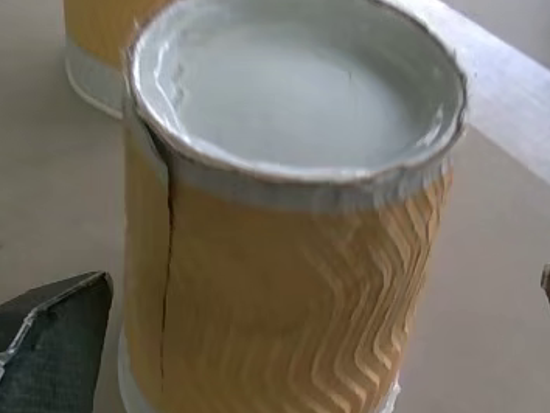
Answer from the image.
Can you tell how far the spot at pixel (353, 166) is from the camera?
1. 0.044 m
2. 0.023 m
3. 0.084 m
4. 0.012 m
3
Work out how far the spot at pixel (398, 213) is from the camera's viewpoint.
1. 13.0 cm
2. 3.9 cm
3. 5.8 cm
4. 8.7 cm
4
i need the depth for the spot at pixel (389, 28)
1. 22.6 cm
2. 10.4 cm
2
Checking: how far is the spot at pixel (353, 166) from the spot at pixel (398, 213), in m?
0.010 m
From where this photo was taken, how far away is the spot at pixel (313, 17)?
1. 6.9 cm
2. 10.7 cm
2
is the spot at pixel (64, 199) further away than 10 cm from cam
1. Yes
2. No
1
